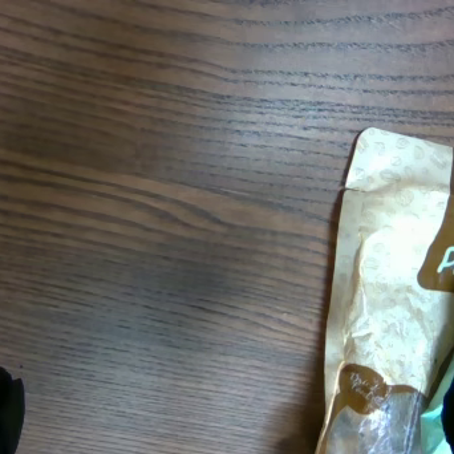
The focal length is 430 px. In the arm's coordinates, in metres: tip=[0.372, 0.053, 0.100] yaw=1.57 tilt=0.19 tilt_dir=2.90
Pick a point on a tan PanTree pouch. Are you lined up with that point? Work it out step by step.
Tan PanTree pouch: at (425, 187)
Going straight down, the gripper lands at: (208, 250)
Error right in the image ≈ 0.094 m
Error up in the image ≈ 0.031 m
Image right, in the arm's axes = (cos(yaw), sin(yaw)) = (cos(1.57), sin(1.57)) = (0.001, 1.000)
Image up, in the arm's axes = (-sin(yaw), cos(yaw)) = (-1.000, 0.001)
Move = error right × image right + error up × image up = 0.094 × (0.001, 1.000) + 0.031 × (-1.000, 0.001) = (-0.031, 0.094) m
Target = tip + move = (0.372, 0.053) + (-0.031, 0.094) = (0.341, 0.147) m
Distance to move = √((-0.031)² + 0.094²) = 0.099 m
Lined up (within 0.02 m)? 0.099 ≥ 0.02, so no
